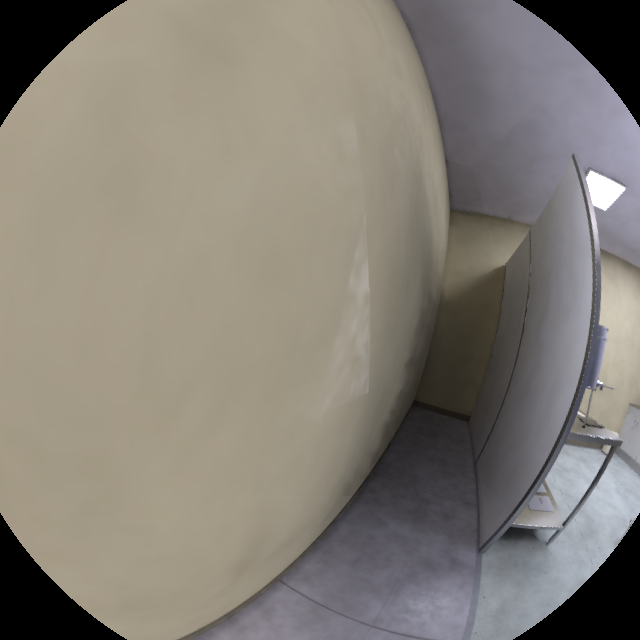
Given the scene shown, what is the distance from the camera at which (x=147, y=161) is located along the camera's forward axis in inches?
3.84

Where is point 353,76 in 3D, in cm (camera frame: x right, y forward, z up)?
(6.5, 24.7, 47.0)

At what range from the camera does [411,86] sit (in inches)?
22.06

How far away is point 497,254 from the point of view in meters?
2.615

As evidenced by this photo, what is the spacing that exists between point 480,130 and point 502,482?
3.025 metres

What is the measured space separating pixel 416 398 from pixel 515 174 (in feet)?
11.479

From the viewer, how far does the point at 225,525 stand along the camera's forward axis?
0.759 ft

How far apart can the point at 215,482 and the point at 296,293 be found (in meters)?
0.268

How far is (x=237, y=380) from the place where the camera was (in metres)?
0.224

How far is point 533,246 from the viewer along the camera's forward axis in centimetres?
139.2

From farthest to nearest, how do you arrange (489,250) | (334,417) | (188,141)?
1. (489,250)
2. (334,417)
3. (188,141)

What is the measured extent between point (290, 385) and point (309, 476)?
31.7 cm

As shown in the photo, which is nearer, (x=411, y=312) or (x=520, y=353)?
(x=411, y=312)

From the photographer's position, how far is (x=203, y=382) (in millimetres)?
187

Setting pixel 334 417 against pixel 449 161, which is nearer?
pixel 334 417

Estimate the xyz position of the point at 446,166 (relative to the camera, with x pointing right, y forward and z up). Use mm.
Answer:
(1576, 2034, 1912)

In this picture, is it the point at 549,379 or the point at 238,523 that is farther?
the point at 549,379

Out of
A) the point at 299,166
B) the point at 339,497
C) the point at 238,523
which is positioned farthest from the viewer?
the point at 339,497

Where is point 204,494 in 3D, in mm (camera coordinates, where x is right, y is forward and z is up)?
(-145, 197, -220)

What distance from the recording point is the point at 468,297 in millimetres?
2879

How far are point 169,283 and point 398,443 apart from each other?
250.9 centimetres

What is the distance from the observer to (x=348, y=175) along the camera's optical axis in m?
0.314

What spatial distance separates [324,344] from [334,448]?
1.169ft
